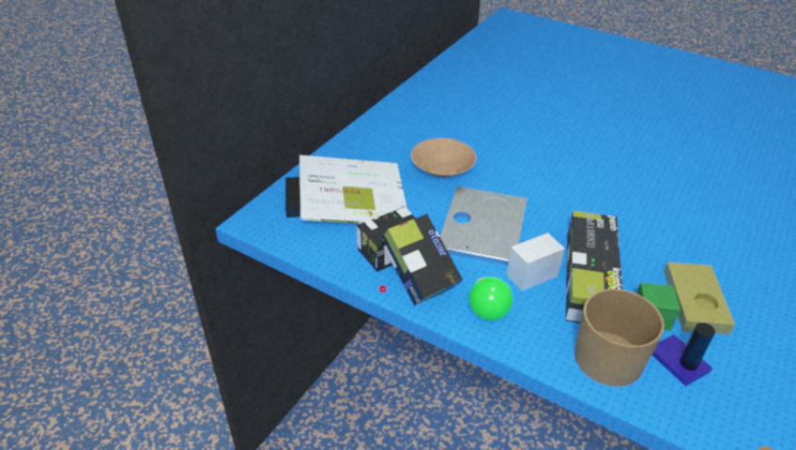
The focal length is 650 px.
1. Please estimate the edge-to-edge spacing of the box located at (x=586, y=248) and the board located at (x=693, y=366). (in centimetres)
4.8
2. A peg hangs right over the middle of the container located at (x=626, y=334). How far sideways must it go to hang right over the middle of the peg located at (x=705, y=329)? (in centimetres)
9.4
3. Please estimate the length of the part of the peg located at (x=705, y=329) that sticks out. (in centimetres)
6.3
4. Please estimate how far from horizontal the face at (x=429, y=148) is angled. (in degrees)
43
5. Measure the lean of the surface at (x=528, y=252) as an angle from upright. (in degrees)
90
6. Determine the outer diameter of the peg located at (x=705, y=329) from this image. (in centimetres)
2.2
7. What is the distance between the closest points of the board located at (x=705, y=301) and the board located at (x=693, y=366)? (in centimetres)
2.1
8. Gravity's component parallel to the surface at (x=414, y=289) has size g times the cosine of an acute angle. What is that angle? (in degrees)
2
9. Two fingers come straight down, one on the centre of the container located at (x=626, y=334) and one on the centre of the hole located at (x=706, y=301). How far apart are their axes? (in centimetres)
16.6
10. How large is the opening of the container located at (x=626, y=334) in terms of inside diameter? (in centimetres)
8.6
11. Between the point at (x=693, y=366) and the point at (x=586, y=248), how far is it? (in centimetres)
20.1
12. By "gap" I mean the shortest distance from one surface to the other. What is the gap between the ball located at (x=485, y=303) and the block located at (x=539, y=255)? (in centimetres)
3.8
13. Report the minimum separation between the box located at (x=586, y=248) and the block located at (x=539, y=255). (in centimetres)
1.2
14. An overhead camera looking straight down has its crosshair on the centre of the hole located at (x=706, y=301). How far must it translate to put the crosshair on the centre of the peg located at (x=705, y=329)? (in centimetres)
10.7
